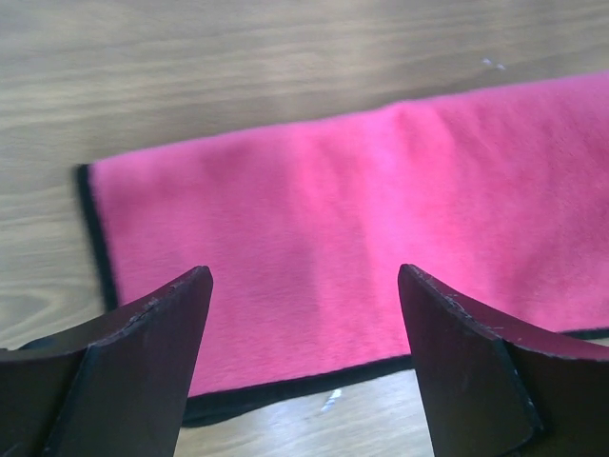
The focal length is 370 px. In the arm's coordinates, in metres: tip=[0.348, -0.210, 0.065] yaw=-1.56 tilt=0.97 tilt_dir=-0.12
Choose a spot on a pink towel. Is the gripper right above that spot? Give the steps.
Pink towel: at (479, 188)
Spot straight below the gripper: (286, 265)
Gap right in the picture ≈ 0.118 m
Gap up in the picture ≈ 0.045 m
Picture right, in the arm's axes = (cos(yaw), sin(yaw)) = (cos(-1.56), sin(-1.56)) = (0.011, -1.000)
Picture up, in the arm's axes = (-sin(yaw), cos(yaw)) = (1.000, 0.011)
Move = gap right × picture right + gap up × picture up = 0.118 × (0.011, -1.000) + 0.045 × (1.000, 0.011) = (0.046, -0.118) m
New position = tip + move = (0.348, -0.210) + (0.046, -0.118) = (0.394, -0.328) m
Length of the move = √(0.046² + (-0.118)²) = 0.127 m
Lined up (within 0.02 m)? 0.127 ≥ 0.02, so no
